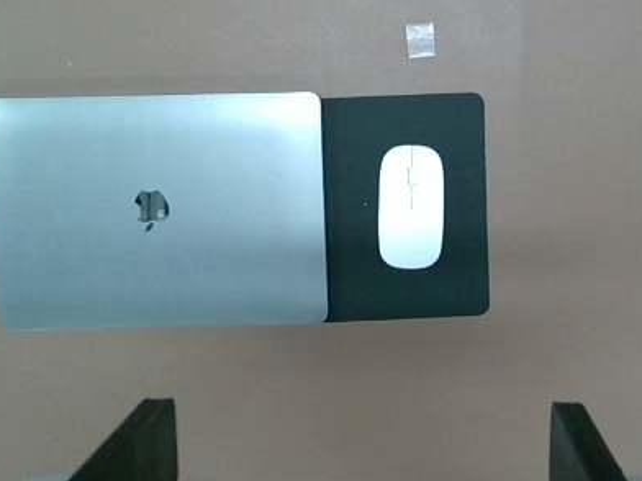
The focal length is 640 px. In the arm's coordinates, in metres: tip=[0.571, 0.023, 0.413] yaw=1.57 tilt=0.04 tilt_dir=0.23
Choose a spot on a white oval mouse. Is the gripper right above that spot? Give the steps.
White oval mouse: at (411, 206)
Where the gripper would land: (389, 188)
Gap right in the image ≈ 0.019 m
Gap up in the image ≈ -0.018 m
Image right, in the arm's axes = (cos(yaw), sin(yaw)) = (cos(1.57), sin(1.57)) = (0.001, 1.000)
Image up, in the arm's axes = (-sin(yaw), cos(yaw)) = (-1.000, 0.001)
Move = gap right × image right + gap up × image up = 0.019 × (0.001, 1.000) + (-0.018) × (-1.000, 0.001) = (0.018, 0.019) m
Target = tip + move = (0.571, 0.023) + (0.018, 0.019) = (0.589, 0.042) m
Length of the move = √(0.018² + 0.019²) = 0.026 m
Lined up (within 0.02 m)? 0.026 ≥ 0.02, so no
